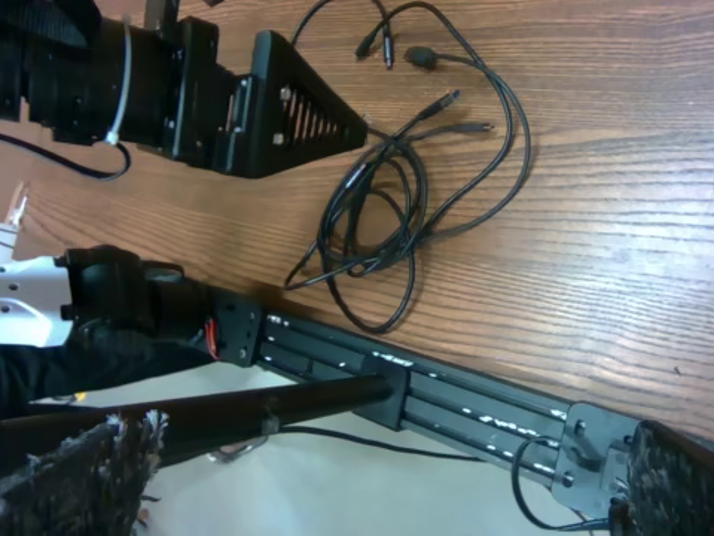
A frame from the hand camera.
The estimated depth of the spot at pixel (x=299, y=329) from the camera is 48.0 cm.
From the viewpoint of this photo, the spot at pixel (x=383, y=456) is 42.0 cm away.
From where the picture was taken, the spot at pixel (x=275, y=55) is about 22.0 cm away.
